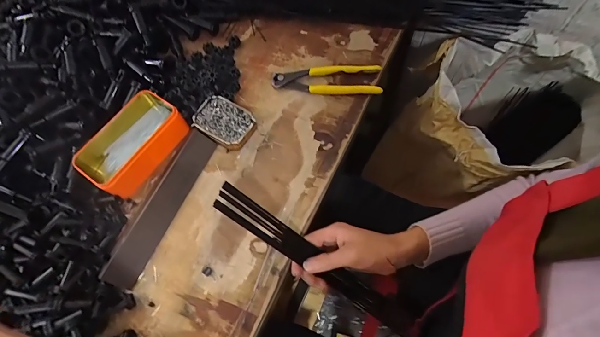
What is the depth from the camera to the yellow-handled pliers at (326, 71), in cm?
48.3
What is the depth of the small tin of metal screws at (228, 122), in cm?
46.3
